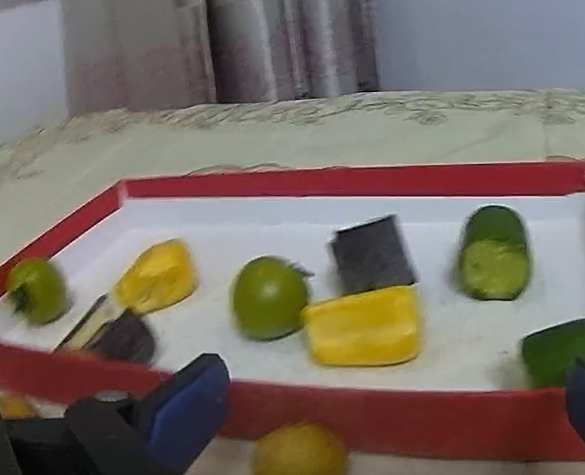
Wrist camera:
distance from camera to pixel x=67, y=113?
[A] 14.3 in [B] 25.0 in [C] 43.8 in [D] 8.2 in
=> C
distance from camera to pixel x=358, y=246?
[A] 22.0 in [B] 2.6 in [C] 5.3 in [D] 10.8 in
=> D
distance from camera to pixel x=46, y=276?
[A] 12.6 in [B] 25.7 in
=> A
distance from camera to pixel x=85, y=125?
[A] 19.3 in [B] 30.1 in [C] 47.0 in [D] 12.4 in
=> B
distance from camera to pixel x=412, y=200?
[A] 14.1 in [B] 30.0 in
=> A
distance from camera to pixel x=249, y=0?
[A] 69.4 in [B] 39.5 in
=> B
